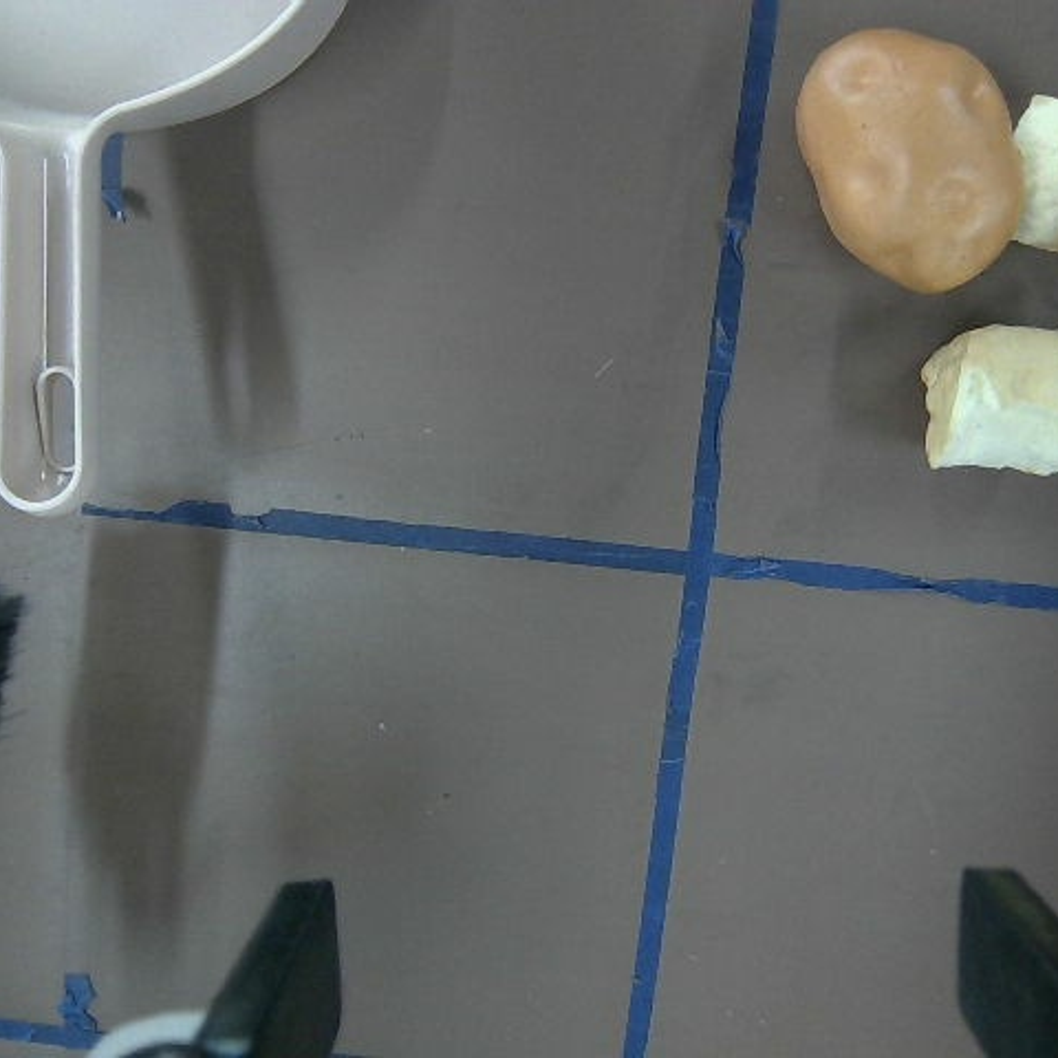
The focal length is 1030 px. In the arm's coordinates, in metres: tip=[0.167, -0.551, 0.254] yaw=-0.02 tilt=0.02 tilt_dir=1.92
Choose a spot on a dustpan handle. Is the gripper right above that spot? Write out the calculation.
Dustpan handle: pixel (47, 203)
Where the gripper would land: (601, 613)
Gap right in the picture ≈ -0.180 m
Gap up in the picture ≈ 0.152 m
Picture right, in the arm's axes = (cos(yaw), sin(yaw)) = (cos(-0.02), sin(-0.02)) = (1.000, -0.020)
Picture up, in the arm's axes = (-sin(yaw), cos(yaw)) = (0.020, 1.000)
Move = gap right × picture right + gap up × picture up = -0.180 × (1.000, -0.020) + 0.152 × (0.020, 1.000) = (-0.177, 0.156) m
Goal = tip + move = (0.167, -0.551) + (-0.177, 0.156) = (-0.010, -0.395) m
Distance to move = √((-0.177)² + 0.156²) = 0.236 m
Lined up (within 0.02 m)? 0.236 ≥ 0.02, so no
